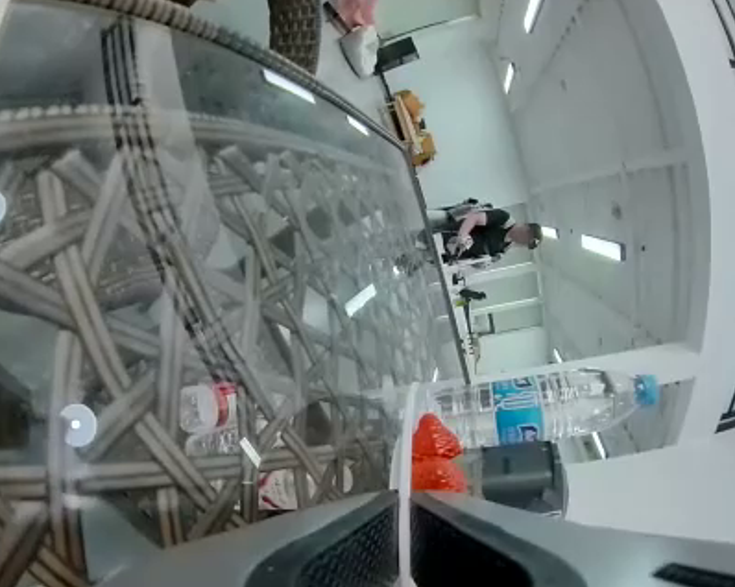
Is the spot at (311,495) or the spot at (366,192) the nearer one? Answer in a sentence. Between the spot at (311,495) and the spot at (366,192), the lens is nearest to the spot at (311,495).
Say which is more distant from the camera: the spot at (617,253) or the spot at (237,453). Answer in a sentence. Between the spot at (617,253) and the spot at (237,453), the object deeper in the scene is the spot at (617,253).
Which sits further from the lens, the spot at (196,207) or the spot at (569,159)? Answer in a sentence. As for the spot at (569,159) and the spot at (196,207), the farther away is the spot at (569,159).
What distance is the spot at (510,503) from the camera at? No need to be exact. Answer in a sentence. In this image, the depth of the spot at (510,503) is roughly 44in.
